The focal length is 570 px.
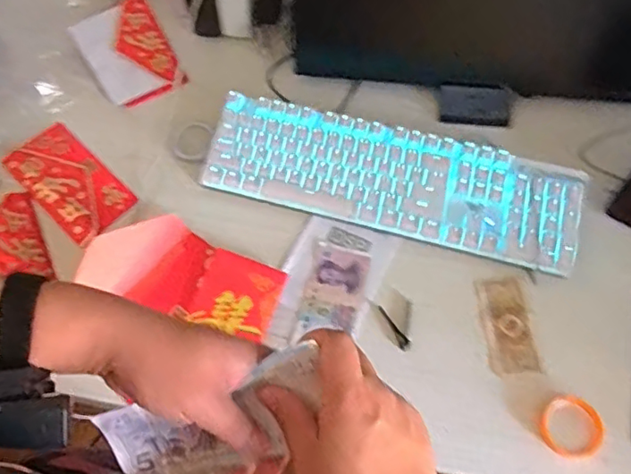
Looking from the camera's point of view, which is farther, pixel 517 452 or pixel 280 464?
pixel 517 452

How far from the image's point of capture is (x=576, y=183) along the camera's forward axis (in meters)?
0.64

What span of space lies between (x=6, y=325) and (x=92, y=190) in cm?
40.5

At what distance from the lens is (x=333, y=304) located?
2.041ft

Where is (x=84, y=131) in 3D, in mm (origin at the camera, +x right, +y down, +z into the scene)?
(-297, -135, 735)

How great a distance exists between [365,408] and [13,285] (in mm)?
210

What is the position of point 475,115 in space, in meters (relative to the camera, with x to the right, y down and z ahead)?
(0.199, -0.151, 0.714)

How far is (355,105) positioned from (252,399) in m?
0.48

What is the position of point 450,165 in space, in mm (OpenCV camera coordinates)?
(153, -81, 647)

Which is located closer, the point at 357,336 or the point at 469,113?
the point at 357,336

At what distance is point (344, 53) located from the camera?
40.76 inches

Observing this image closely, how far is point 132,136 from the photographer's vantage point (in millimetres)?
714

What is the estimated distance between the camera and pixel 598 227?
0.64 meters

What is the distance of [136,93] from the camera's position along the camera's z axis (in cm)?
75.1

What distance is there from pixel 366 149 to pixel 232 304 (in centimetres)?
23.4

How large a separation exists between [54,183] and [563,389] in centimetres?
61.8

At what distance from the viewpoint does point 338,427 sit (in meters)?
0.31

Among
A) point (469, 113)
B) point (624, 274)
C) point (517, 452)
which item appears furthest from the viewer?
point (469, 113)

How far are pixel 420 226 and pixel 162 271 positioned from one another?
0.961 ft

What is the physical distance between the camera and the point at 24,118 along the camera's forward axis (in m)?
0.73

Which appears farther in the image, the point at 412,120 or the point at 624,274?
the point at 412,120

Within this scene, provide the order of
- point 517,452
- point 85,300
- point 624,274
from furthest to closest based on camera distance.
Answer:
point 624,274
point 517,452
point 85,300

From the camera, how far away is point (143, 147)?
70.4cm
